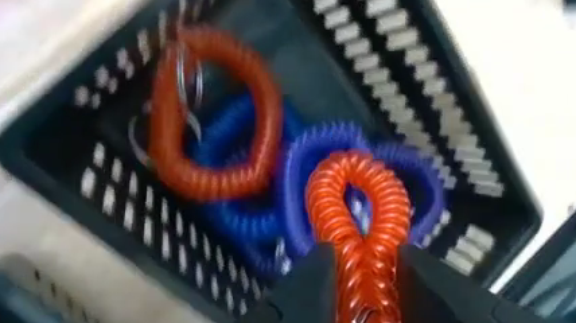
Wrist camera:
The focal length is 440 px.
(1) What's the hand-relative offset to the orange coil near (206,185)?
A. left: 4.8 cm, up: 0.8 cm, forward: 3.8 cm B. right: 4.8 cm, up: 0.8 cm, forward: 3.8 cm
Solution: A
